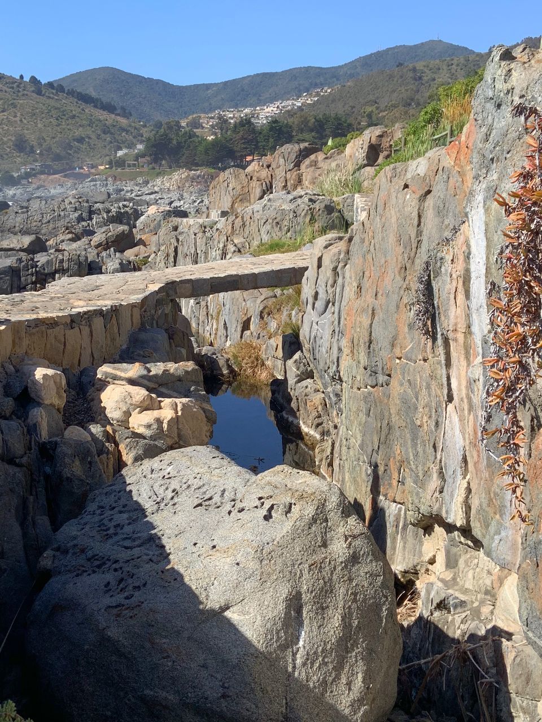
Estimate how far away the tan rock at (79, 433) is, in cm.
643.8
